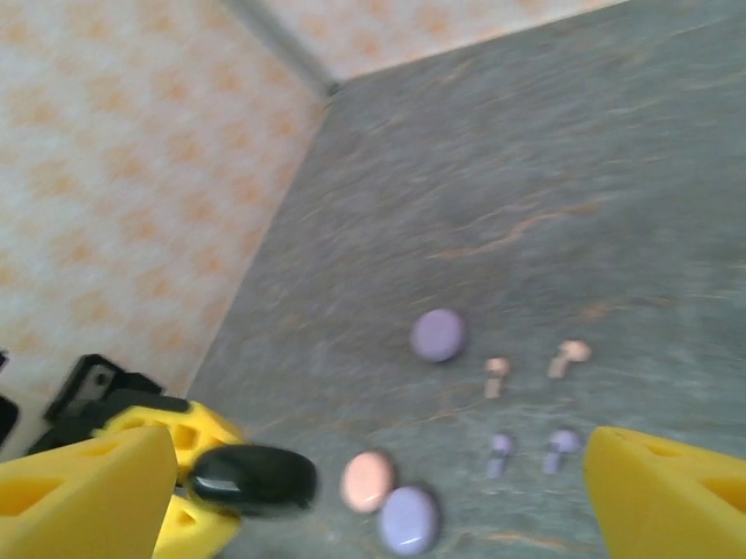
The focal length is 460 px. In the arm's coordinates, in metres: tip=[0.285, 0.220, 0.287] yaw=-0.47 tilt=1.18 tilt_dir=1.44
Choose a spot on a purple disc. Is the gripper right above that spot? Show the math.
Purple disc: pixel (408, 518)
Spot straight below the gripper: (667, 539)
Gap right in the image ≈ -0.174 m
Gap up in the image ≈ 0.022 m
Image right, in the arm's axes = (cos(yaw), sin(yaw)) = (cos(-0.47), sin(-0.47)) = (0.892, -0.453)
Image up, in the arm's axes = (-sin(yaw), cos(yaw)) = (0.453, 0.892)
Move = gap right · image right + gap up · image up = -0.174 · (0.892, -0.453) + 0.022 · (0.453, 0.892) = (-0.145, 0.098) m
Target = tip + move = (0.285, 0.220) + (-0.145, 0.098) = (0.140, 0.318) m
Distance to move = √((-0.145)² + 0.098²) = 0.175 m
Lined up (within 0.02 m)? 0.175 ≥ 0.02, so no
